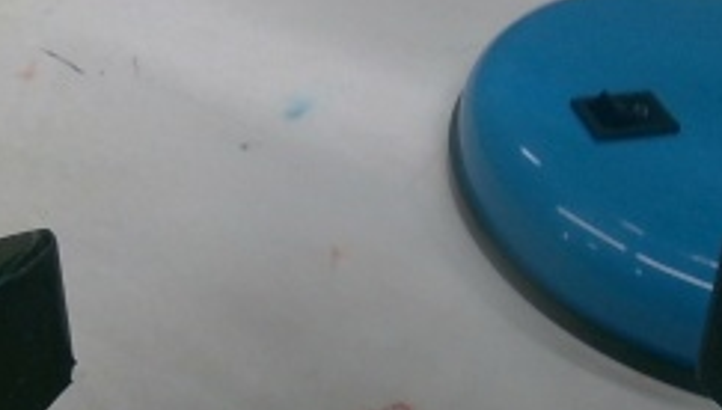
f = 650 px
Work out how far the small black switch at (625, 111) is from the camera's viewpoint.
16.0 centimetres
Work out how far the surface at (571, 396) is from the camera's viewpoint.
13.5 centimetres
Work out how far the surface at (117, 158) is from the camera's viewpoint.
18.6 centimetres
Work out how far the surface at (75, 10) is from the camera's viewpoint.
24.7 centimetres
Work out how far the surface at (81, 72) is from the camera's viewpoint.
21.7 centimetres
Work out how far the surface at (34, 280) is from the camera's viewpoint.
7.7 centimetres
